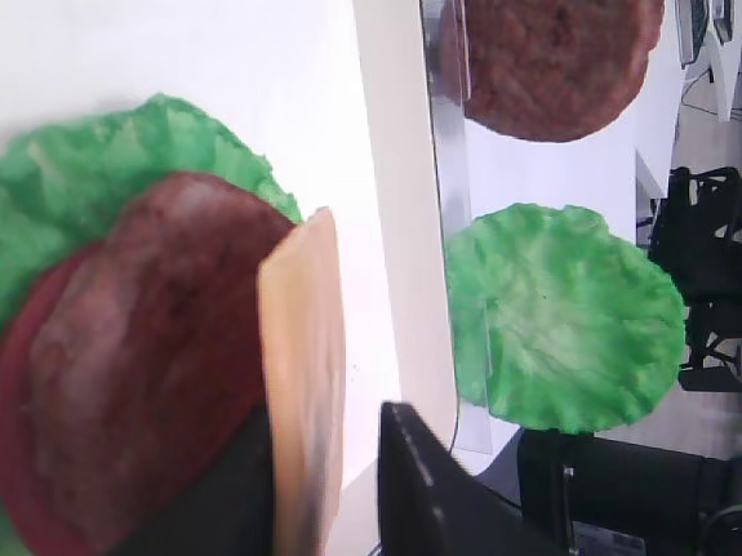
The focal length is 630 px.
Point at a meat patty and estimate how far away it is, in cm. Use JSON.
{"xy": [556, 65], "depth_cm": 26.1}
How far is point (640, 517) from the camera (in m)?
0.44
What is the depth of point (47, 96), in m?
0.15
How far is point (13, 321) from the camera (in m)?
0.12
